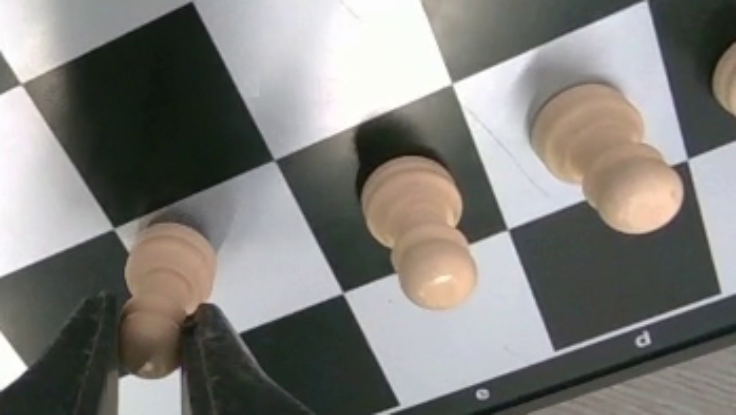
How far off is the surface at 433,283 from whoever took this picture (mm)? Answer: 150mm
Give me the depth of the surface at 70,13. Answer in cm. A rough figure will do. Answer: 14cm
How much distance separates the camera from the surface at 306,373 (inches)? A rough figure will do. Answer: 7in
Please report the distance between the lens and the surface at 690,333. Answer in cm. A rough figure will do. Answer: 19cm
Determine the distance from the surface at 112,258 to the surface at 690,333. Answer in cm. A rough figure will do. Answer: 11cm
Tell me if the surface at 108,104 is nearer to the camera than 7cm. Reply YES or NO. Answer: NO
